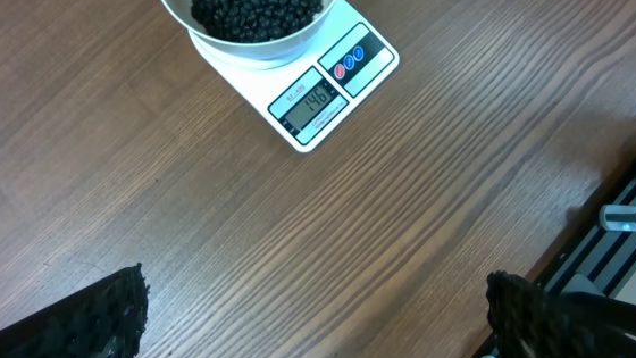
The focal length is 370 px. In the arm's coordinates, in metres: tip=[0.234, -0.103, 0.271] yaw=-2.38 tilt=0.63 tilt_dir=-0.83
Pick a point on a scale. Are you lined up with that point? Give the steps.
Scale: pixel (308, 88)
Where the gripper would land if lowered vertically: (319, 240)
Offset right in the image ≈ -0.014 m
Offset up in the image ≈ 0.155 m
Image right, in the arm's axes = (cos(yaw), sin(yaw)) = (cos(-2.38), sin(-2.38)) = (-0.724, -0.690)
Image up, in the arm's axes = (-sin(yaw), cos(yaw)) = (0.690, -0.724)
Move = offset right × image right + offset up × image up = -0.014 × (-0.724, -0.690) + 0.155 × (0.690, -0.724) = (0.117, -0.103) m
Target = tip + move = (0.234, -0.103) + (0.117, -0.103) = (0.351, -0.206) m
Distance to move = √(0.117² + (-0.103)²) = 0.156 m
Lined up (within 0.02 m)? 0.156 ≥ 0.02, so no
